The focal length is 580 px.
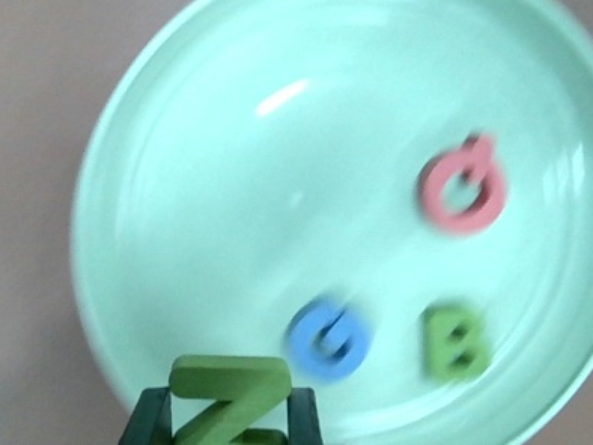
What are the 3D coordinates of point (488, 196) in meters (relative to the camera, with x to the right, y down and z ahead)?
(0.072, -0.010, 0.225)

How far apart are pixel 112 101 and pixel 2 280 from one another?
3.42 inches

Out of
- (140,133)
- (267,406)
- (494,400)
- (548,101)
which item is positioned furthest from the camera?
(494,400)

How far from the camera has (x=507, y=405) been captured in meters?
0.235

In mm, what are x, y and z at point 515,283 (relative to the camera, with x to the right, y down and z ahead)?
(87, 24, 237)

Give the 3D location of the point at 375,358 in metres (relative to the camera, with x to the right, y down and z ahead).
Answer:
(0.031, 0.055, 0.237)

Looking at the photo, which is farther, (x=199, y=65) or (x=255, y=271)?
(x=255, y=271)

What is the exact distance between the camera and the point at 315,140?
0.704ft

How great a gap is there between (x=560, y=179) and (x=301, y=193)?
0.099 metres

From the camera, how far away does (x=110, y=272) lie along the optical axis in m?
0.198

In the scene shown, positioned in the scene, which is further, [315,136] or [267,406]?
[315,136]

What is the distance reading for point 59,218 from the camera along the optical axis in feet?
0.689

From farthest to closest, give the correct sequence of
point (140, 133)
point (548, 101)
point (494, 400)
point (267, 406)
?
point (494, 400), point (548, 101), point (140, 133), point (267, 406)

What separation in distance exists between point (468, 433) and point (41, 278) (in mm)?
176

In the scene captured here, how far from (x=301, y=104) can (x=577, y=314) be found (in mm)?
133

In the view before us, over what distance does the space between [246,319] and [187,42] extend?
4.14 inches

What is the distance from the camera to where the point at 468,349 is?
0.234 meters

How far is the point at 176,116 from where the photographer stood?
0.201m

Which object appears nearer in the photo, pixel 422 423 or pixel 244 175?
pixel 244 175

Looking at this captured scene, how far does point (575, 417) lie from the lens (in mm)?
262

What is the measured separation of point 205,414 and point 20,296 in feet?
0.337

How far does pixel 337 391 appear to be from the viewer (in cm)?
23.7

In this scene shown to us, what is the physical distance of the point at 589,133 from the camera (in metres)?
0.213
